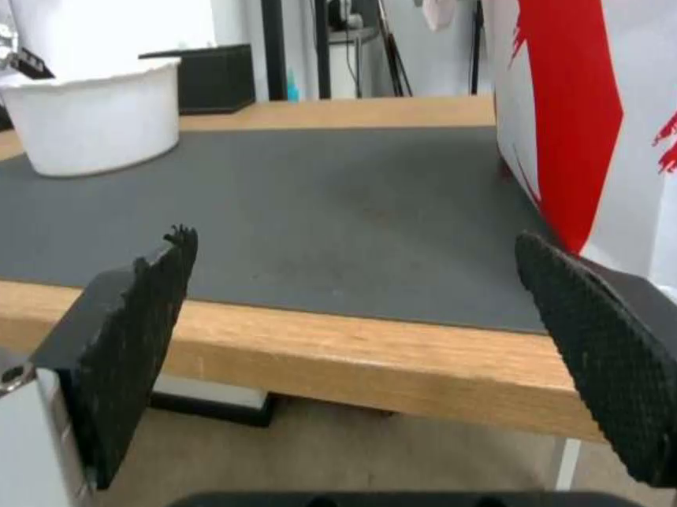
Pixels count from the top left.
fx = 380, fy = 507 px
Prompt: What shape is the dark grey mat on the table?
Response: Flat and rectangular

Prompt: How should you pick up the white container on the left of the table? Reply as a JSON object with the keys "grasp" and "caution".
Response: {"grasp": "pinch one side wall at the rim, with one finger inside and one outside", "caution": "grip gently and keep it level in case there is something inside"}

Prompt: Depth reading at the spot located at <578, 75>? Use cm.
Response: 20 centimetres

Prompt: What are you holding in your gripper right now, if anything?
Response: Nothing, the gripper is empty

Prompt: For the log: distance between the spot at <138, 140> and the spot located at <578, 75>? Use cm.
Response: 49 centimetres

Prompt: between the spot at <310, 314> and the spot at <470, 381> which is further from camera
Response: the spot at <310, 314>

